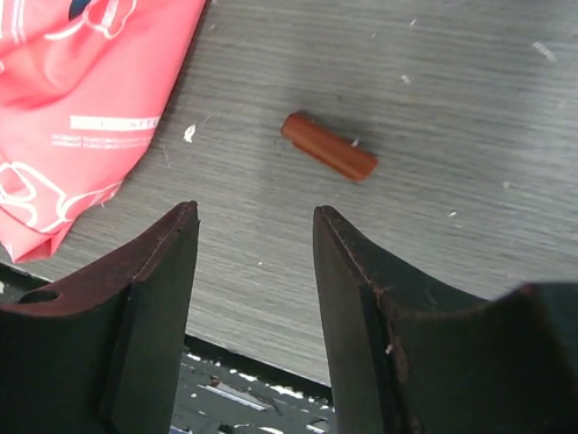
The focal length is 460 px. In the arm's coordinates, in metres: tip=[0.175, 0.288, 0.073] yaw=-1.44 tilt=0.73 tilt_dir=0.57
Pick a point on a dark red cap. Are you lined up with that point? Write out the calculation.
Dark red cap: at (329, 146)
Spot straight below the gripper: (306, 170)
Offset right in the picture ≈ 0.012 m
Offset up in the picture ≈ 0.015 m
Picture right, in the arm's axes = (cos(yaw), sin(yaw)) = (cos(-1.44), sin(-1.44)) = (0.130, -0.991)
Picture up, in the arm's axes = (-sin(yaw), cos(yaw)) = (0.991, 0.130)
Move = offset right · picture right + offset up · picture up = 0.012 · (0.130, -0.991) + 0.015 · (0.991, 0.130) = (0.016, -0.010) m
New position = tip + move = (0.175, 0.288) + (0.016, -0.010) = (0.191, 0.278) m
Distance to move = √(0.016² + (-0.010)²) = 0.019 m
Lined up (within 0.02 m)? 0.019 < 0.02, so yes
